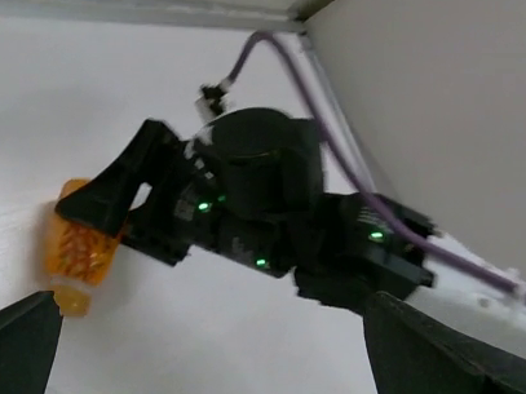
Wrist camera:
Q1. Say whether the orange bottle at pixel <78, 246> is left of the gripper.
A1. Yep

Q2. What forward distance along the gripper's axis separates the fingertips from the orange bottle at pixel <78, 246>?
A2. 7.4 inches

